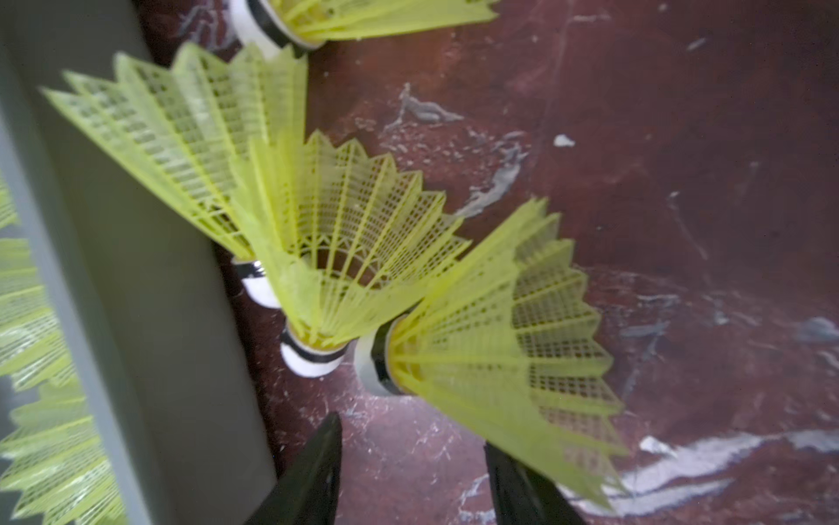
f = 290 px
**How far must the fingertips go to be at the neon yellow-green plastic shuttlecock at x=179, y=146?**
My estimate: 104 millimetres.

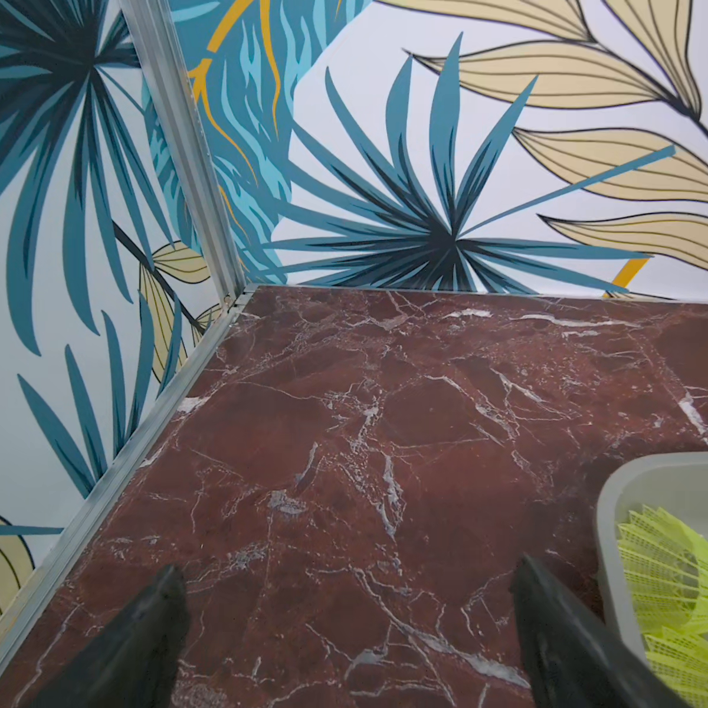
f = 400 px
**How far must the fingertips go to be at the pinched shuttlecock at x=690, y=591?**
My estimate: 210 millimetres.

